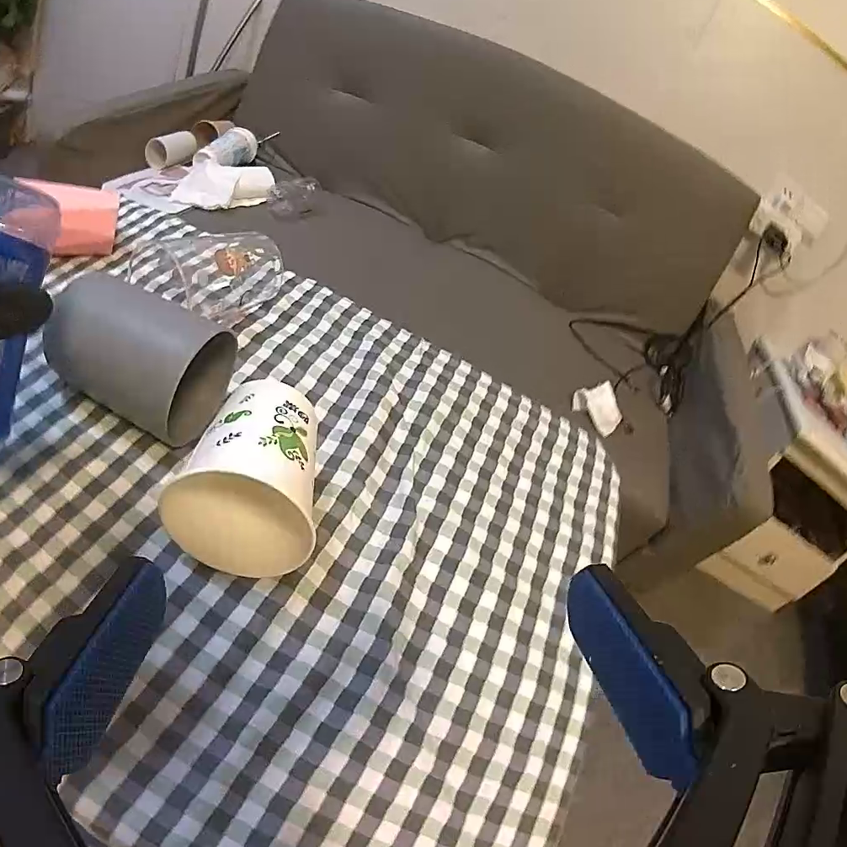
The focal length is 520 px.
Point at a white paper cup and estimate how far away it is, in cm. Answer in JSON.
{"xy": [250, 485], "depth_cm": 20.8}
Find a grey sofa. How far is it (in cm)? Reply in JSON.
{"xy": [453, 189], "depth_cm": 99.4}
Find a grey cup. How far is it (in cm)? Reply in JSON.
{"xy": [141, 357], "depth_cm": 24.1}
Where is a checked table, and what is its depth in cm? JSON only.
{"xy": [369, 652], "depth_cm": 23.1}
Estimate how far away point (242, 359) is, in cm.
34.0
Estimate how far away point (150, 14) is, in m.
1.10
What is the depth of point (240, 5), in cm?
100.3
